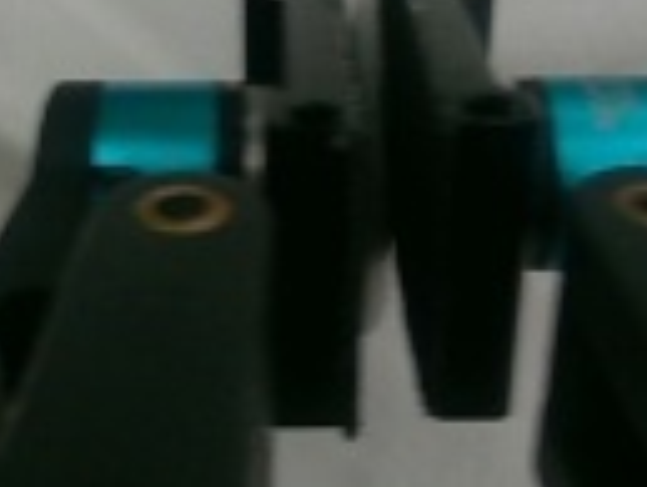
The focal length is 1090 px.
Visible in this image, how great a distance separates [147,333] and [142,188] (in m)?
0.017

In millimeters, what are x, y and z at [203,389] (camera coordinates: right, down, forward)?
(-7, 8, 60)

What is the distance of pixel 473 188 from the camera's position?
0.279 ft

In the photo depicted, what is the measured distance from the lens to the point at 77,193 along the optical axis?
0.283 feet

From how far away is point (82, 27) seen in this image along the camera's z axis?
5.86 inches

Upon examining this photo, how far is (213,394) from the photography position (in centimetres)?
6.0

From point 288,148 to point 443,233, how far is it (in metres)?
0.014

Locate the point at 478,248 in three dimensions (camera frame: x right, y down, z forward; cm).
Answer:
(1.2, 0.0, 8.8)

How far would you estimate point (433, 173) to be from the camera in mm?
89

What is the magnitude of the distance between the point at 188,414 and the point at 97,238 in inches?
0.72

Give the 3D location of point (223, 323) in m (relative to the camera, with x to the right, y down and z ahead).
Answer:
(-0.006, 0.005, 0.065)

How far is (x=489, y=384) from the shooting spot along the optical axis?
0.307ft

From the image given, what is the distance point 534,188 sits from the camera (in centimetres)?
8.7

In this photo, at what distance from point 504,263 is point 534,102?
0.51 inches

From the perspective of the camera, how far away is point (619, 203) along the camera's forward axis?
0.078 m

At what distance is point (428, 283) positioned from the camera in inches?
3.66
